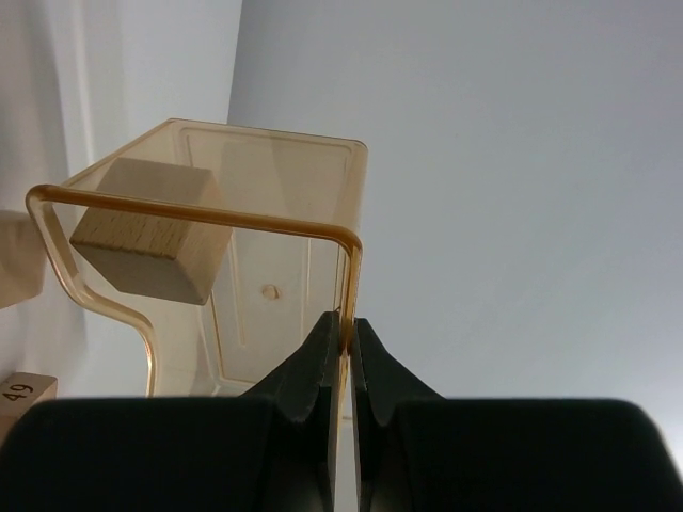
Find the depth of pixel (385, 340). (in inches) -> 31.9 inches
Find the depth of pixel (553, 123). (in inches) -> 22.6 inches
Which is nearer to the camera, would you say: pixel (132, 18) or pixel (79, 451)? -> pixel (79, 451)
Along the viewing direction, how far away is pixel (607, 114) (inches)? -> 22.2 inches
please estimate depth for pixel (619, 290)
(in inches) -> 28.0 inches
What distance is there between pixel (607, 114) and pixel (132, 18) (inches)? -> 23.4 inches
